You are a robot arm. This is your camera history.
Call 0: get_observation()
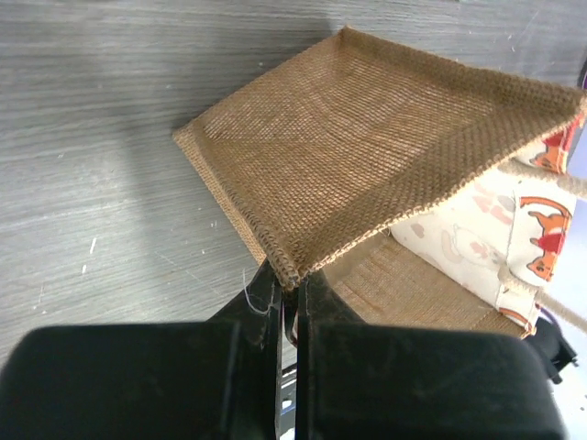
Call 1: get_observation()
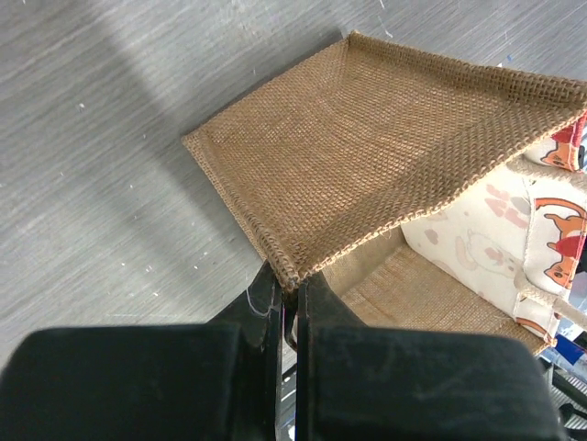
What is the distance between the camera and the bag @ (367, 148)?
~6.3 inches
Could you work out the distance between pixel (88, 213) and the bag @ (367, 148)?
~6.8 inches
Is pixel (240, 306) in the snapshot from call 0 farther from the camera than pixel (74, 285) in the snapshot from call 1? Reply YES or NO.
NO
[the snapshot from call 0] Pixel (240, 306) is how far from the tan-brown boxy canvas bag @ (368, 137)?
~4.4 inches
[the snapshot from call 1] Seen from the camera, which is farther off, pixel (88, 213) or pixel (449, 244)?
pixel (449, 244)
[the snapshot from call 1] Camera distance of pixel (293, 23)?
~9.0 inches
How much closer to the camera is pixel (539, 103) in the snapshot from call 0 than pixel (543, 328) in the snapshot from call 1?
3.5 inches
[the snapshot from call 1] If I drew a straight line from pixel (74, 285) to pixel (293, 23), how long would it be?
~8.7 inches
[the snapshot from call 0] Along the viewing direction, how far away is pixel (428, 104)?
~6.8 inches
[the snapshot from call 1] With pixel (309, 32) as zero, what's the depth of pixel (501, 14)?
~2.8 inches
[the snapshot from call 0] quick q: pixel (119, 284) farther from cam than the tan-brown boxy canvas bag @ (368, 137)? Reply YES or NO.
YES
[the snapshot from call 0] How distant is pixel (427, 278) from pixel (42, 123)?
~10.6 inches
